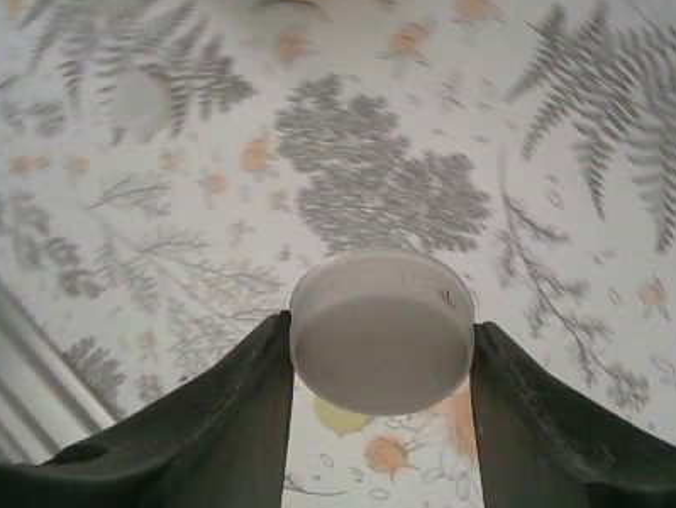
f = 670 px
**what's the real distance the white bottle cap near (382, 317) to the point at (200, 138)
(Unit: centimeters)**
25 centimeters.

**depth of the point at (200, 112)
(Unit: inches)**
14 inches.

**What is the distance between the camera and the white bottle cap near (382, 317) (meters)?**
0.13 meters.

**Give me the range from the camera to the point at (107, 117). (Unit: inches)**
15 inches.

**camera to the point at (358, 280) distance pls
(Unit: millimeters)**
133 millimeters.

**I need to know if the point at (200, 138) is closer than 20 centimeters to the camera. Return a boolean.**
False

